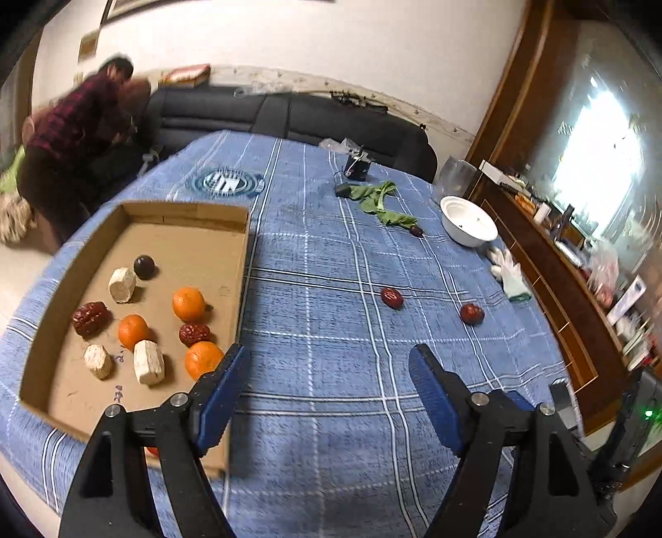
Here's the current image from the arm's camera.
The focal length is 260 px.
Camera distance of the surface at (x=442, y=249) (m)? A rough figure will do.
0.46 m.
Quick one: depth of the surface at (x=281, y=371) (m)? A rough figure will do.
0.22 m.
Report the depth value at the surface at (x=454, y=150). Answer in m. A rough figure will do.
1.44 m.
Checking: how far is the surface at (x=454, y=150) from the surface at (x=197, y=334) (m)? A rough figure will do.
1.84 m.
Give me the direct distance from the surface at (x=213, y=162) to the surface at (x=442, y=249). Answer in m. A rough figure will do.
0.52 m.
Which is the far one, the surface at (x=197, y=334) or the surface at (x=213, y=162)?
The surface at (x=213, y=162).
